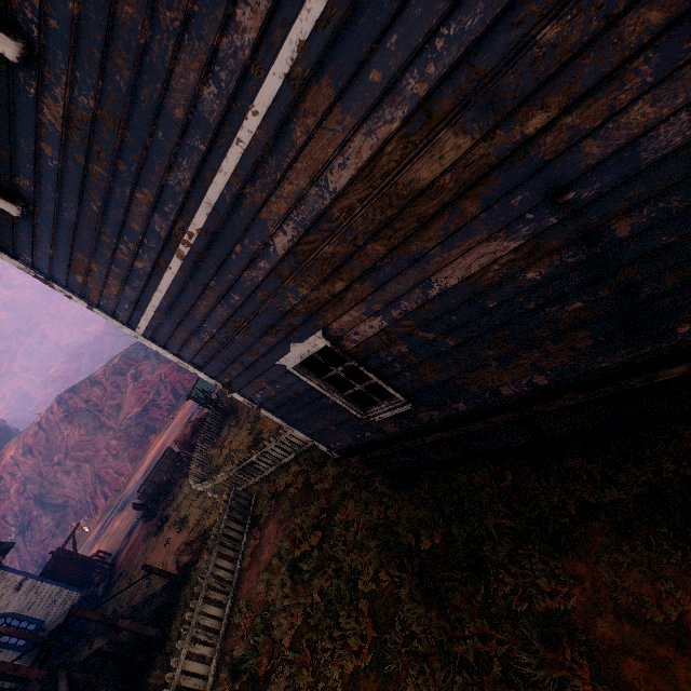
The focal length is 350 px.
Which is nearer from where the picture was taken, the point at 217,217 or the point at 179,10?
the point at 179,10

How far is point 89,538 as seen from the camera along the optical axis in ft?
119

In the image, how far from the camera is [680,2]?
5.56ft

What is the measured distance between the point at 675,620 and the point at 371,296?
4069 millimetres

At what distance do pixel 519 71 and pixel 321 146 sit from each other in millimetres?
1330

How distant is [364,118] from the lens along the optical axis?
2375mm

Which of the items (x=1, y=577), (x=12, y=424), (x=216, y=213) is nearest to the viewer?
(x=216, y=213)

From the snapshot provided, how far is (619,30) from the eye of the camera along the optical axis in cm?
181

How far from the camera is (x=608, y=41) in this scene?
6.07 ft

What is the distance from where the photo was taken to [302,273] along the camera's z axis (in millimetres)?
3506

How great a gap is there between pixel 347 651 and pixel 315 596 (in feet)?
4.06

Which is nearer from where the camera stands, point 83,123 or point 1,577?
point 83,123

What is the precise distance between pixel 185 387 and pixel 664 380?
47.9 meters

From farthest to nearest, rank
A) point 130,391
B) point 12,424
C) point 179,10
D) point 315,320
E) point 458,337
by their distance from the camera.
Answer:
1. point 12,424
2. point 130,391
3. point 315,320
4. point 458,337
5. point 179,10

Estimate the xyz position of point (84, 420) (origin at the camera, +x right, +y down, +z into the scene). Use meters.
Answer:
(-34.29, 9.87, 45.44)

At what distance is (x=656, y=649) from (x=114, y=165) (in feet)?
21.7

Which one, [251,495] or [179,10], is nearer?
[179,10]

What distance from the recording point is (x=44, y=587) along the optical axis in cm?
1697

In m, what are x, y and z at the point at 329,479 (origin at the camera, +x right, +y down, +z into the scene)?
(-0.37, 3.19, 8.20)

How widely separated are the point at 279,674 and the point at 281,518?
10.5ft

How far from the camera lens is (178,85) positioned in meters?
2.52

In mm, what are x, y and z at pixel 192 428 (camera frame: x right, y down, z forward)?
(-8415, 4550, 19031)

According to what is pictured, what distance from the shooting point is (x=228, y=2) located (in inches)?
82.7
